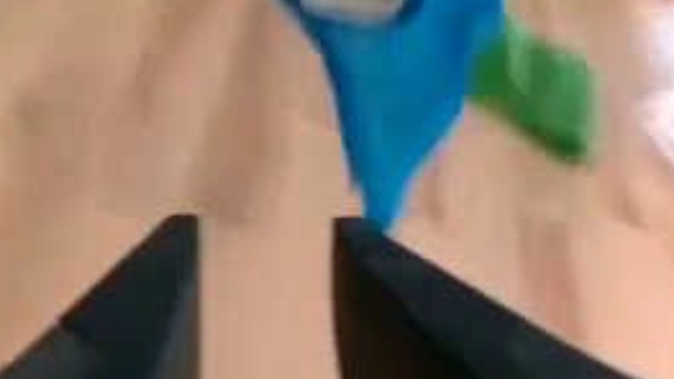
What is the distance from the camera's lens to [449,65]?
0.620 feet

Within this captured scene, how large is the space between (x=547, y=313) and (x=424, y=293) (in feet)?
1.20

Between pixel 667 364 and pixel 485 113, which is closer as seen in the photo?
pixel 667 364

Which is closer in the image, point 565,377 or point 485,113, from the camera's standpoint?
point 565,377

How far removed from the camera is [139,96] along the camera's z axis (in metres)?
0.40

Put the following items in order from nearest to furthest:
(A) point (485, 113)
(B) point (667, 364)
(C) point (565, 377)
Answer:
(C) point (565, 377) < (B) point (667, 364) < (A) point (485, 113)

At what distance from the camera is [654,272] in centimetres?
49.3

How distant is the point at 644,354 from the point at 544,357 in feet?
1.33

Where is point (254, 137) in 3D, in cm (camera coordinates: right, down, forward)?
(-4.2, -2.7, 41.7)

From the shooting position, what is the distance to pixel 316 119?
446 millimetres

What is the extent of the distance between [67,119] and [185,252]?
29.8 centimetres

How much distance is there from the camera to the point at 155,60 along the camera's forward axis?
417mm

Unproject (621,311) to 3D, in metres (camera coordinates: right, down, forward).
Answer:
(0.141, 0.060, 0.462)

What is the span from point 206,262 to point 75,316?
11.27 inches

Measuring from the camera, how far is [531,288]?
17.43 inches

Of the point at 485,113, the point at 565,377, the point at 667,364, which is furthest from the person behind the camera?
the point at 485,113

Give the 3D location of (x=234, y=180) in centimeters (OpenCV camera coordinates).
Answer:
(-5.0, -0.5, 39.4)

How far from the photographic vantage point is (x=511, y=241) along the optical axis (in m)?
0.46

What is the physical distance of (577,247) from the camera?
1.566 feet

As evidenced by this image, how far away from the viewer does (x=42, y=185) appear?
1.120ft

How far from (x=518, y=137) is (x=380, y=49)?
35.0 centimetres

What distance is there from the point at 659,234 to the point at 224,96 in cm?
26.6
